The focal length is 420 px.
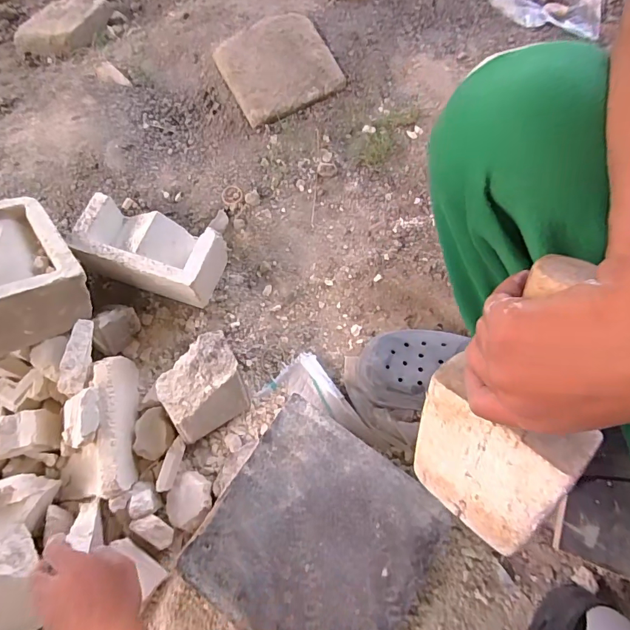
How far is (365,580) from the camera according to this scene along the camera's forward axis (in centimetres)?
50.1

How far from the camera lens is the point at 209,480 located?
0.586 m

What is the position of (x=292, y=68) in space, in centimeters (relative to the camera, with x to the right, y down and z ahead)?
(-4.2, -45.6, 75.6)

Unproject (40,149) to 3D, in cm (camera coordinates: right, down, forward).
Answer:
(-49.1, -29.8, 74.1)

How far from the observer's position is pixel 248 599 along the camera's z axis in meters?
0.493

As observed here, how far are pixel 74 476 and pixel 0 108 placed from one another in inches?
33.07

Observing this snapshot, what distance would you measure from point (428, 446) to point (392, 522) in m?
0.208

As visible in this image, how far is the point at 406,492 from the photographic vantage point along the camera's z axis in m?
0.532

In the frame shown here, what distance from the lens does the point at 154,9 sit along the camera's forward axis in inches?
42.98

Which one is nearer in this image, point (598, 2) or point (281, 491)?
point (281, 491)

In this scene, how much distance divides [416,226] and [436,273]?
0.092m

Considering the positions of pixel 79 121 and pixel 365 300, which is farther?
pixel 79 121

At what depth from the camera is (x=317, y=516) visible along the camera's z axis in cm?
52.5

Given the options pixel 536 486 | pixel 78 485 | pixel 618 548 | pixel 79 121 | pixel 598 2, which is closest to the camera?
pixel 536 486

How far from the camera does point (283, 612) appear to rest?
491 mm

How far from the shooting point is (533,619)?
0.552m

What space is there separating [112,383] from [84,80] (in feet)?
2.179

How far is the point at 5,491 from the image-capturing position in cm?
49.4

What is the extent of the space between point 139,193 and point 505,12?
85.2 cm

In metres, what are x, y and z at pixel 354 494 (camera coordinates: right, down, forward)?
(0.048, 0.218, 0.531)

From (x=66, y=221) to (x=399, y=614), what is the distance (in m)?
0.750

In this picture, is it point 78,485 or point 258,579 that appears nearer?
point 258,579

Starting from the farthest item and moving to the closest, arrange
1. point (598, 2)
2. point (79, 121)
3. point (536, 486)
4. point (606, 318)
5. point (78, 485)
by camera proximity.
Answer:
point (598, 2) → point (79, 121) → point (78, 485) → point (536, 486) → point (606, 318)
